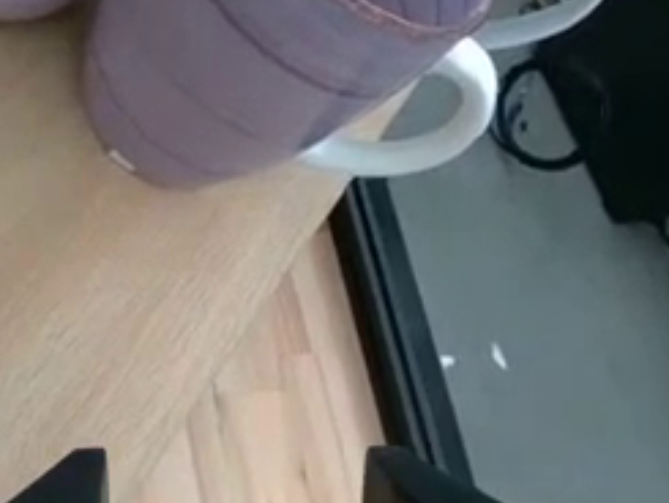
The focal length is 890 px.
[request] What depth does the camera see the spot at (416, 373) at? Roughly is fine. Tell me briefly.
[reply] 20 inches, roughly.
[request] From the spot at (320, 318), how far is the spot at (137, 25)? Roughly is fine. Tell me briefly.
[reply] Best guess: 12 inches.
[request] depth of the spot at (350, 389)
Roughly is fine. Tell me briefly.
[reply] Estimated at 20 inches.
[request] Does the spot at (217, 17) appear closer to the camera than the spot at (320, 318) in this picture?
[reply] yes
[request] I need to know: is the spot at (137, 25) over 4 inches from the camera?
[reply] yes
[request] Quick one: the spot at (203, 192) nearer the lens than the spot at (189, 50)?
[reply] no
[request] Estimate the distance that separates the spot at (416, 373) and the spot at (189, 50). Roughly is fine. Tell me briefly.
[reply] Looks like 13 inches.
